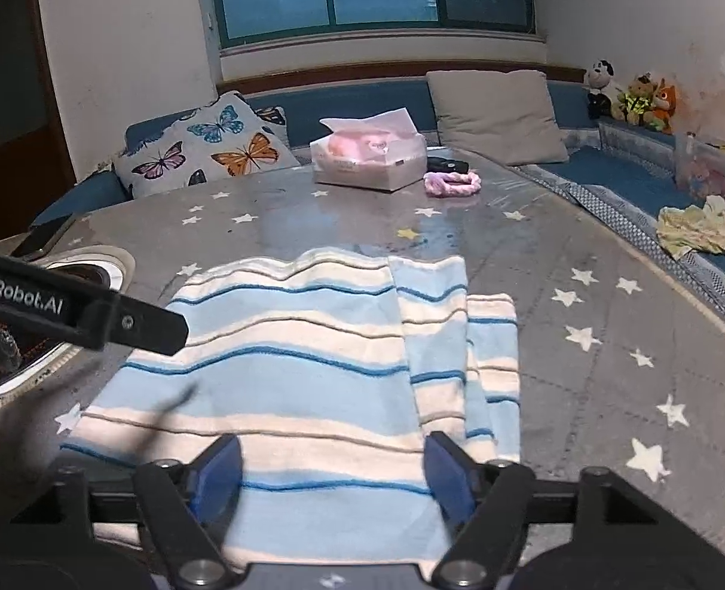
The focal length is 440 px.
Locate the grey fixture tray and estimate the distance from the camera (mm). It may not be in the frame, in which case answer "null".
null

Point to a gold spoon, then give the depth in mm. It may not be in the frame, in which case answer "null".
null

